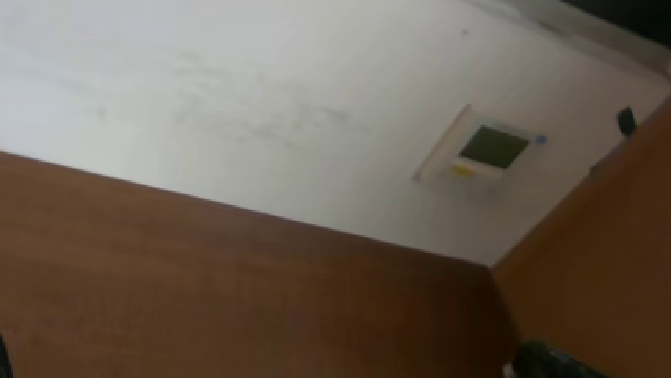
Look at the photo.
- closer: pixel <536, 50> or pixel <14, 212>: pixel <14, 212>
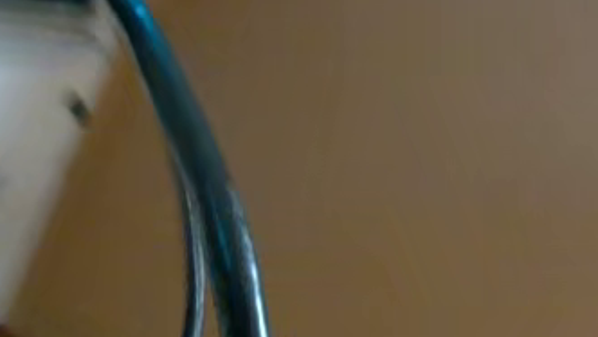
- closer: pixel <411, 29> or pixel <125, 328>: pixel <411, 29>
